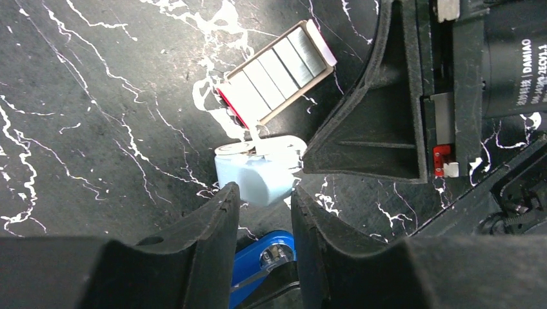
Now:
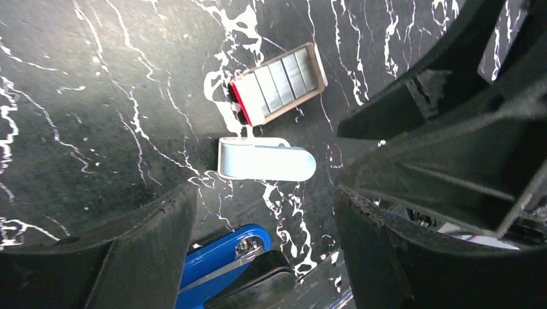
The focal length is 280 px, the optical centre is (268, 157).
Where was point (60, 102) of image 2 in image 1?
[64, 141]
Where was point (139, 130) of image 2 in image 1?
[137, 153]
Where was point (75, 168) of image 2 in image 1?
[89, 198]
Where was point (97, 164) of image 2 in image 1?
[107, 191]
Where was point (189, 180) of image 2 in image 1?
[198, 194]
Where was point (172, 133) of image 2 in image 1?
[171, 151]
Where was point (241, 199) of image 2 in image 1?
[259, 206]
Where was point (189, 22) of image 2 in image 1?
[163, 36]
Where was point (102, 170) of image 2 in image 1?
[113, 196]
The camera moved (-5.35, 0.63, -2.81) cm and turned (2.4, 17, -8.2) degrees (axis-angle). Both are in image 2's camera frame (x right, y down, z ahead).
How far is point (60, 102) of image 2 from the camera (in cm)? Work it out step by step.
Same point in image 1: (64, 141)
Lens distortion: small
Corrected for the turn = (64, 141) rotated by (-2.4, -17, 8.2) degrees = (-97, 103)
Disparity in x = -97 - 60 = -157 px
Pixels from centre = -97 - 268 = -365 px
Depth = (focal length × move right - pixels from centre × move ahead) / disparity = (280 × (-5.35) - (-365) × (-2.81)) / (-157) = (-1498 - 1025.65) / (-157) = -2523.65 / (-157) = 16.1 cm
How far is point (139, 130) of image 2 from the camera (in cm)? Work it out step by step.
Same point in image 1: (137, 153)
Lens distortion: small
Corrected for the turn = (137, 153) rotated by (-2.4, -17, 8.2) degrees = (17, 136)
Disparity in x = 17 - 139 = -122 px
Pixels from centre = 17 - 268 = -251 px
Depth = (focal length × move right - pixels from centre × move ahead) / disparity = (280 × (-5.35) - (-251) × (-2.81)) / (-122) = (-1498 - 705.31) / (-122) = -2203.31 / (-122) = 18.1 cm
